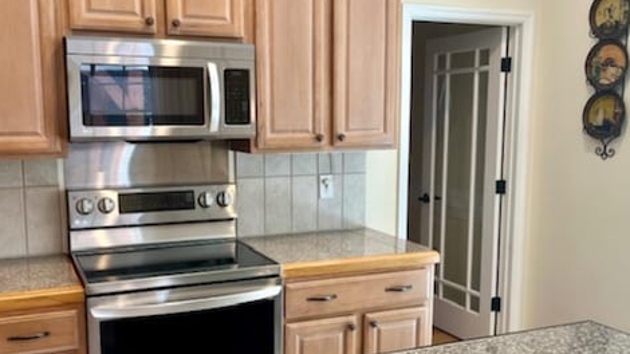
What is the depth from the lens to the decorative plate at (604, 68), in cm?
319.5
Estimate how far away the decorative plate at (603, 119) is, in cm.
322.9
